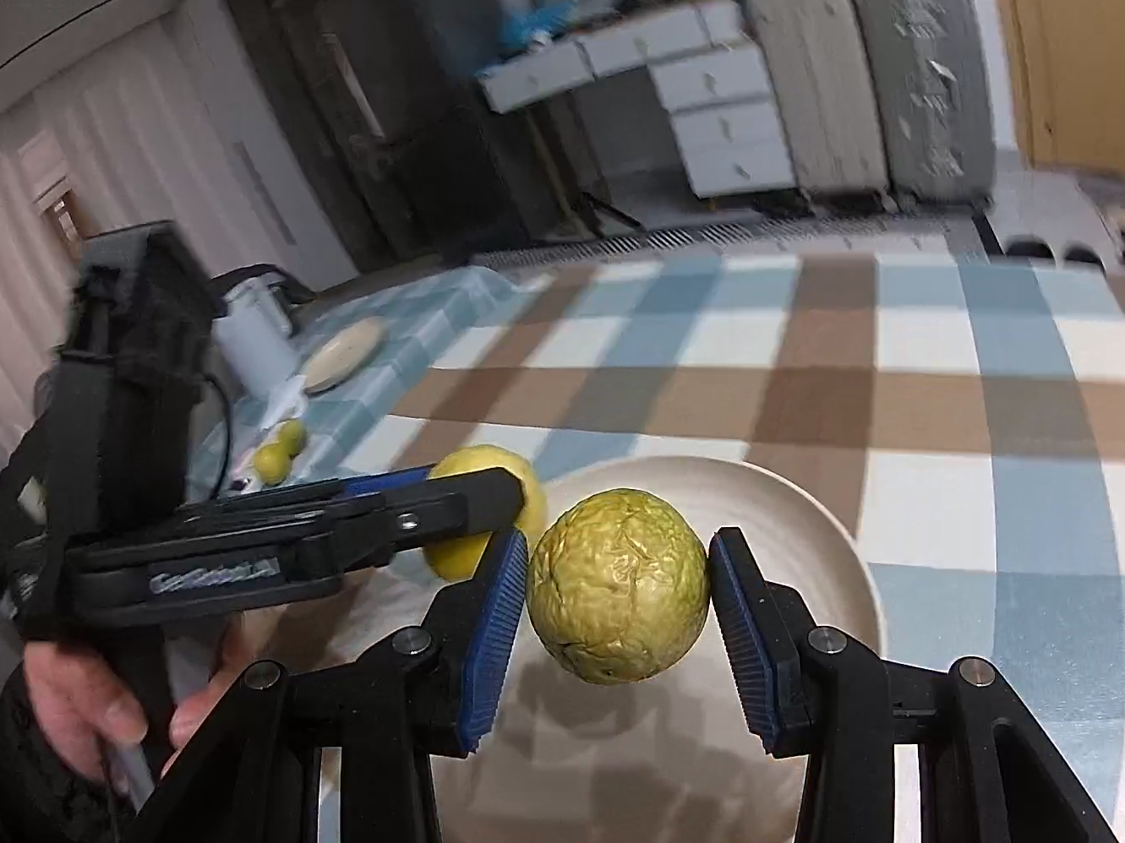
* **the wrinkled green fruit seen at [618, 580] aperture needed:** 41 millimeters
* **the wrinkled green fruit seen at [618, 580] distance to camera:** 101 millimeters
* **nearer of the plate seen at [355, 345] and the yellow fruit seen at [270, 463]:** the yellow fruit
